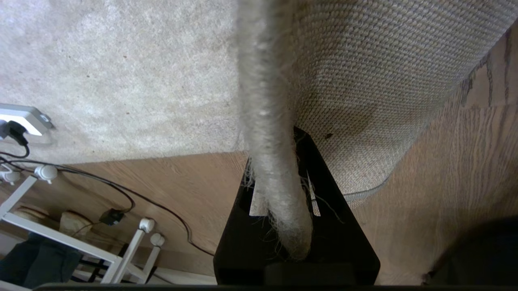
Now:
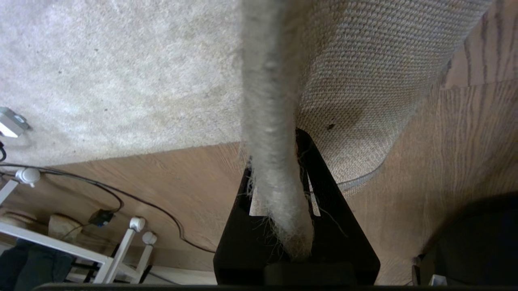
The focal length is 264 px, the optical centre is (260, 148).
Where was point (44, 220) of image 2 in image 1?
[56, 217]
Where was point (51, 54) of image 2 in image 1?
[81, 59]
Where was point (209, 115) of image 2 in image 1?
[227, 123]
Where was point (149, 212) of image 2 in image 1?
[159, 214]
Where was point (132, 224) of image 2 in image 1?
[141, 225]
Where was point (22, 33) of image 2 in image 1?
[57, 39]
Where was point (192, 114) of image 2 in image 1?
[211, 121]
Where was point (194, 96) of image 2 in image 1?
[215, 104]
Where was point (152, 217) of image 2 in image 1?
[161, 219]
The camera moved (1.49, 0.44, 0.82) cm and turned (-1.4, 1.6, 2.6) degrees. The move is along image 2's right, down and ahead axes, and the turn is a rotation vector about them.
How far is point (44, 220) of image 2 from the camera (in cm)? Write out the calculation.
Same point in image 1: (56, 217)
Lens distortion: small
With the camera's turn undone = (56, 217) rotated by (1.4, -1.6, -2.6) degrees = (49, 221)
Disparity in x = 49 - 44 = 5 px, too small to triangulate
Estimated depth: about 129.9 cm
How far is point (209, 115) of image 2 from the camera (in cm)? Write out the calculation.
Same point in image 1: (227, 123)
Lens distortion: small
With the camera's turn undone = (227, 123) rotated by (1.4, -1.6, -2.6) degrees = (218, 118)
Disparity in x = 218 - 209 = 9 px, too small to triangulate
Estimated depth: about 43.5 cm
